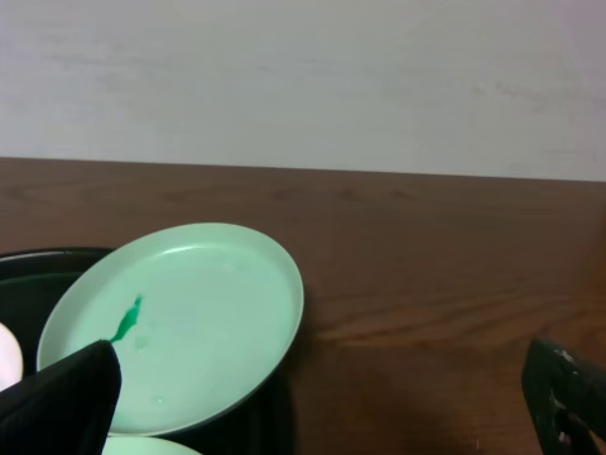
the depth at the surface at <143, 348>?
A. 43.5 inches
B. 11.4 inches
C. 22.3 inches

B. 11.4 inches

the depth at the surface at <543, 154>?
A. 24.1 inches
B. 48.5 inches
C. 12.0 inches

A. 24.1 inches

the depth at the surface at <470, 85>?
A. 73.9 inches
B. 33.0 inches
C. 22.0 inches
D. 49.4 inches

C. 22.0 inches

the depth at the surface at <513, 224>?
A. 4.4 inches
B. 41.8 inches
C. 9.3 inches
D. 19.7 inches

D. 19.7 inches

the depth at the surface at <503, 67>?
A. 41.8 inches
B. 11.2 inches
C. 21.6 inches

C. 21.6 inches

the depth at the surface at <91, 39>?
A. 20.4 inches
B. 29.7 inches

A. 20.4 inches

